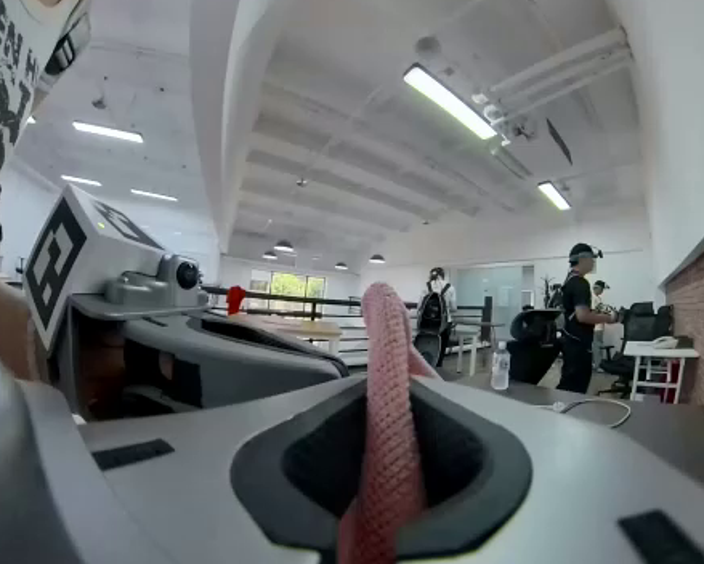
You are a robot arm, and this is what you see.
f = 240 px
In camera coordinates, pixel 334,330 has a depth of 240 centimeters.
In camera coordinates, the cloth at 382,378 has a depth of 9 centimeters.
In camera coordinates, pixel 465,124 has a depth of 197 centimeters.
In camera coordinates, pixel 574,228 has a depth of 376 centimeters.
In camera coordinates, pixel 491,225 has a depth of 515 centimeters.
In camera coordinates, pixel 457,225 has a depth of 549 centimeters.
